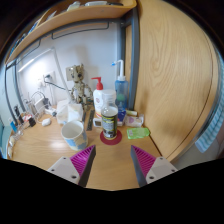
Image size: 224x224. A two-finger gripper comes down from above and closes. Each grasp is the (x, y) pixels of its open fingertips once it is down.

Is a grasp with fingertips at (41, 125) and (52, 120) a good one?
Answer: Yes

